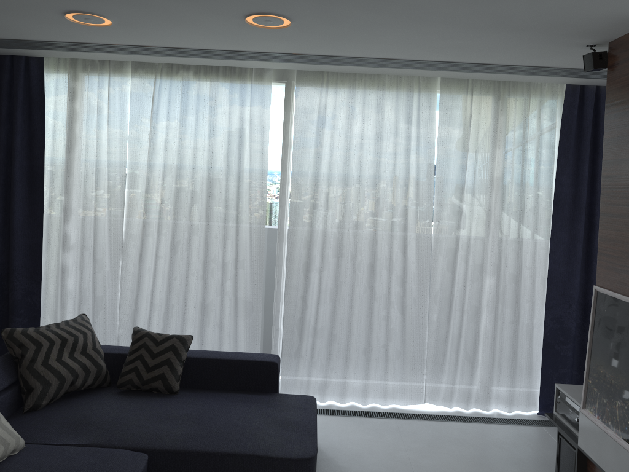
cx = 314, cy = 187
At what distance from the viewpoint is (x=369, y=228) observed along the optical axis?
13.8 ft

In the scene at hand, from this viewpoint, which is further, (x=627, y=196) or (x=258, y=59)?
(x=258, y=59)

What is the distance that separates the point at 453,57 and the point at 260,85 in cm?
151

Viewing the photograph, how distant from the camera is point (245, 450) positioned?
2.78 meters

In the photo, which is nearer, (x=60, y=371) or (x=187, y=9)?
(x=187, y=9)

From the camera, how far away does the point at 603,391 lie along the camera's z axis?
111 inches

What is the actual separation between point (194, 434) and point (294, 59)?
2424 mm

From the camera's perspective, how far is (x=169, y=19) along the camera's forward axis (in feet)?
9.83

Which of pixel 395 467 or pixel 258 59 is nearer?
pixel 395 467

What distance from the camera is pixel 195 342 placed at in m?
4.27

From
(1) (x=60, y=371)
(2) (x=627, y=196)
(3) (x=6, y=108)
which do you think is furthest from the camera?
(3) (x=6, y=108)

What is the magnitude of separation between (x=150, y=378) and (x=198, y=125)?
188cm

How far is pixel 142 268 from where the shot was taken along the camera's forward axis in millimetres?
4203

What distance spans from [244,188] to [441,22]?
6.82 ft

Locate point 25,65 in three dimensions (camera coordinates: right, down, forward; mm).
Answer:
(-2230, -942, 4187)

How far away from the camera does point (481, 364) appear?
422 centimetres

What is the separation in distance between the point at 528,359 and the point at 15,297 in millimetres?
3971

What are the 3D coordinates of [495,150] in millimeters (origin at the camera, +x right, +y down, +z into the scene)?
(1385, -285, 4153)

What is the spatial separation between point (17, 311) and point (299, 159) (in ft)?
8.05

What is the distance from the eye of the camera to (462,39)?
310 cm

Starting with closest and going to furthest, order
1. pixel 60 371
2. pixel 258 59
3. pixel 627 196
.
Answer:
pixel 627 196, pixel 60 371, pixel 258 59

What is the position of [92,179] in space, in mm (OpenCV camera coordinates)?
(-1746, -66, 4265)

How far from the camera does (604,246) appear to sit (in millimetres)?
2945
